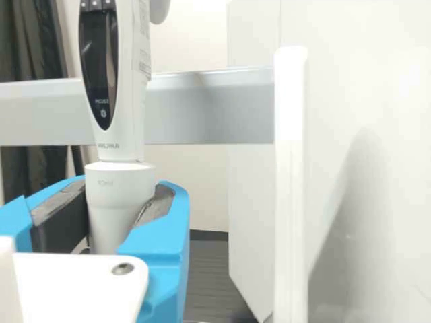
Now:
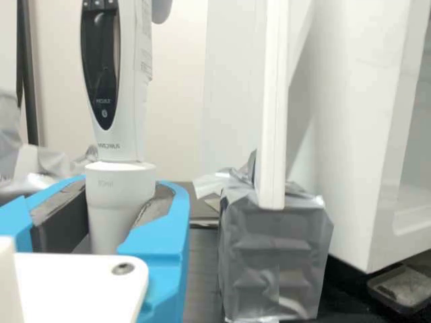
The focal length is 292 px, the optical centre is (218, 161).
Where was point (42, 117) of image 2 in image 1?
[89, 158]
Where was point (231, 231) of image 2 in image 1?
out of view
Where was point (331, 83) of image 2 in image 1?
[378, 278]
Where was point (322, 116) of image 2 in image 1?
[367, 310]
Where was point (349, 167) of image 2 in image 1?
out of view
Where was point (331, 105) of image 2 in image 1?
[379, 307]
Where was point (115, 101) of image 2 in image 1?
moved
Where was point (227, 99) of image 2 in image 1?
[253, 206]
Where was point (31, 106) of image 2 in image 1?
[78, 151]
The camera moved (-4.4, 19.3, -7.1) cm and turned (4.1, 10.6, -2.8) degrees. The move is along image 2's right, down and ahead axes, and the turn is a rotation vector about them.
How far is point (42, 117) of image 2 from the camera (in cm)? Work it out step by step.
Same point in image 1: (89, 158)
Lens distortion: small
Corrected for the turn = (89, 158) rotated by (-4.1, -10.6, 2.8) degrees = (17, 171)
Parallax in y = 171 - 117 = 54 px
Pixels from centre = 171 - 161 = 10 px
Depth = (focal length * move down - pixels from centre * move ahead) / parallax = (292 * 19.3 - 10 * (-7.1)) / 54 = (5635.6 - (-71)) / 54 = 5706.6 / 54 = 105.7 cm
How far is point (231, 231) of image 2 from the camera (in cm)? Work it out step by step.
Same point in image 1: out of view, so can't triangulate
Estimated depth: about 26.2 cm
